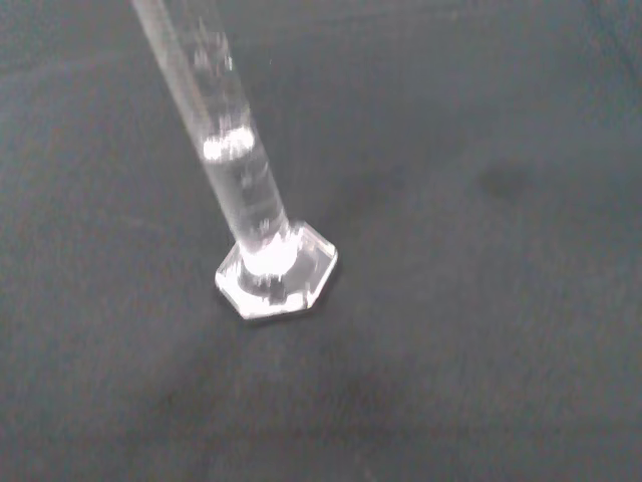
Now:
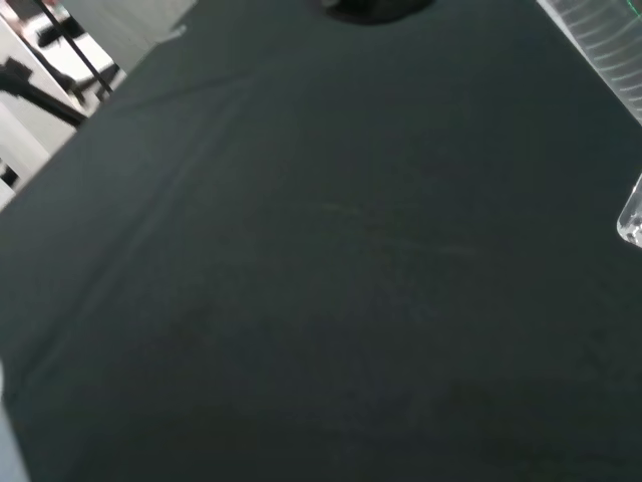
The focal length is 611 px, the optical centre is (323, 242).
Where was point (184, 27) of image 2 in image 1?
out of view
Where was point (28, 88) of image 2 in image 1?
out of view
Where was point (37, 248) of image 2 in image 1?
out of view
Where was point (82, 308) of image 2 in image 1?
out of view
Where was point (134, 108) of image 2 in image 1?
out of view
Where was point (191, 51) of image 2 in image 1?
out of view
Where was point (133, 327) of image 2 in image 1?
out of view
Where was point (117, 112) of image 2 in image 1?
out of view
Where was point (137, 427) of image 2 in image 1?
out of view
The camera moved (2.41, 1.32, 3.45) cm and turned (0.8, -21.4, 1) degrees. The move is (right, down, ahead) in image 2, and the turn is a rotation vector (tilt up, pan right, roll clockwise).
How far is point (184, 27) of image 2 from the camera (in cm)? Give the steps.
Match in image 1: out of view, so can't triangulate
Depth ≈ 76.8 cm
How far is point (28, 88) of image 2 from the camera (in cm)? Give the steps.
Match in image 1: out of view, so can't triangulate
Depth ≈ 68.4 cm
